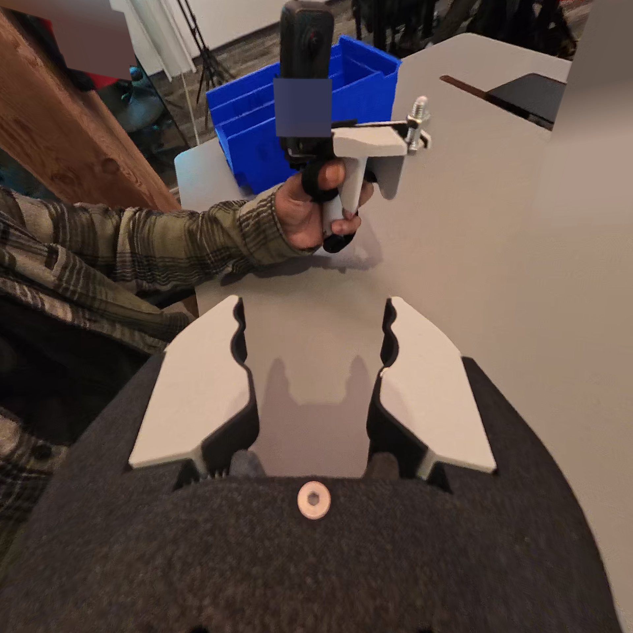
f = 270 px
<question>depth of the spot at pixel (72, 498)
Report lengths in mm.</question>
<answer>52</answer>
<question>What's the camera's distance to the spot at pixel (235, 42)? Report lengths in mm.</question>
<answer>3744</answer>
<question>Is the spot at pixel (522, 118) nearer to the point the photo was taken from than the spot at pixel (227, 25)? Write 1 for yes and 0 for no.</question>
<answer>1</answer>
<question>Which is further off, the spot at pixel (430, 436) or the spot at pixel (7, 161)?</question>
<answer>spot at pixel (7, 161)</answer>
